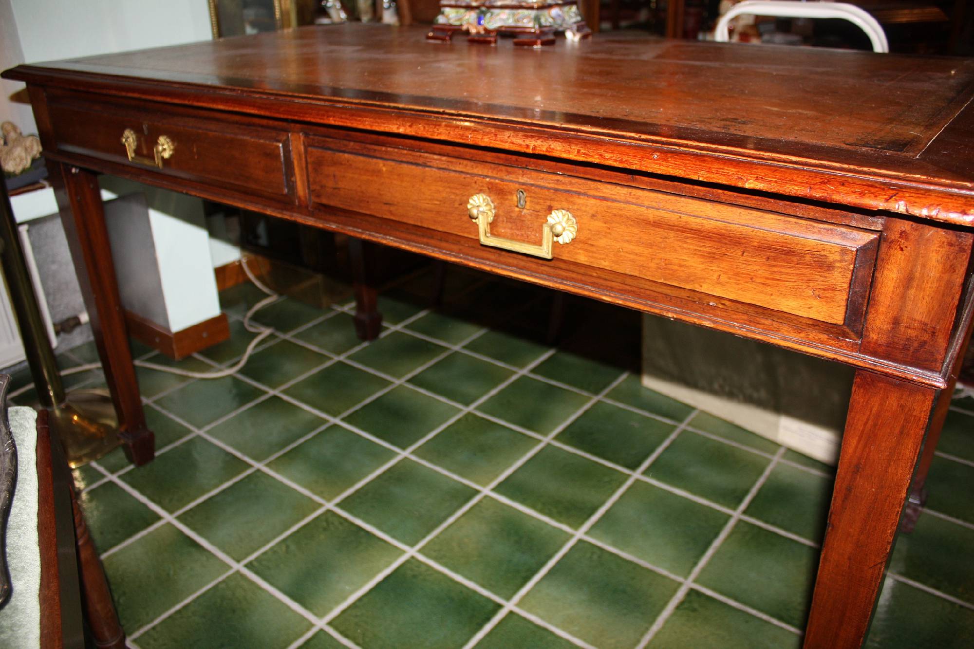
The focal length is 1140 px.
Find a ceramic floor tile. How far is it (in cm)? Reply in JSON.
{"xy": [323, 562], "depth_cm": 175.1}
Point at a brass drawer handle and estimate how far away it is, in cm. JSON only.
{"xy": [549, 234], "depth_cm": 126.6}
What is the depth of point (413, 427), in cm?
208.7
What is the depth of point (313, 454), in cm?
201.1
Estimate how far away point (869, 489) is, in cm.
117.2
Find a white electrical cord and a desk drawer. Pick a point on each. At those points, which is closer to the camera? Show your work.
White electrical cord: at (221, 372), depth ≈ 228.7 cm
Desk drawer: at (610, 228), depth ≈ 123.4 cm
Depths: 123.4 < 228.7
Closer: desk drawer
